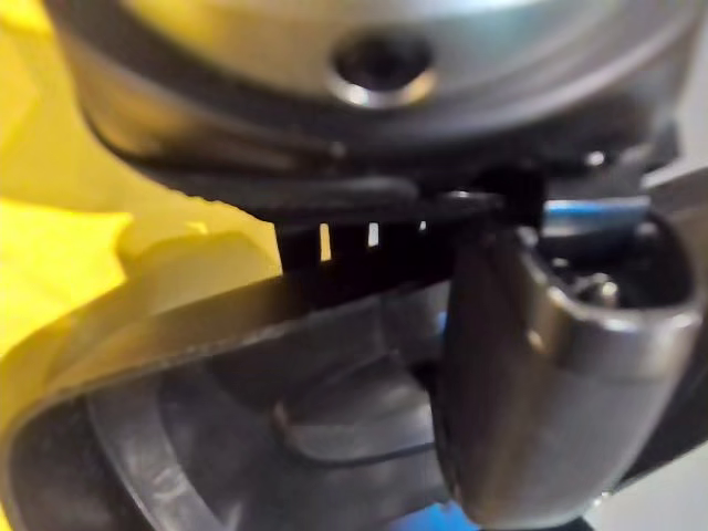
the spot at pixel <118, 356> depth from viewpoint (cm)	7
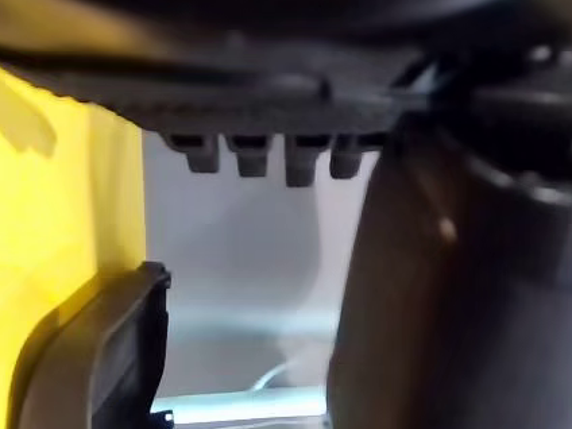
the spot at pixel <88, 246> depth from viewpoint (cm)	30
